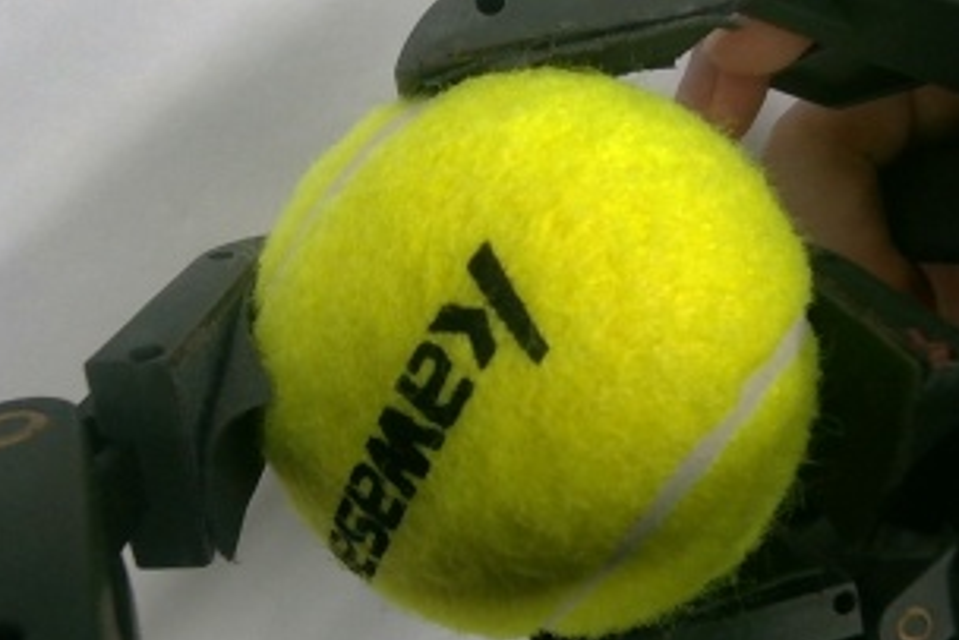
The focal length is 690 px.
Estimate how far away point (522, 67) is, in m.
0.08
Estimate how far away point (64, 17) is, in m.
0.13
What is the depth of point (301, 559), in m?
0.15
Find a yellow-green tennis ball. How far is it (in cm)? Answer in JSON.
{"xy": [534, 338], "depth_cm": 5.6}
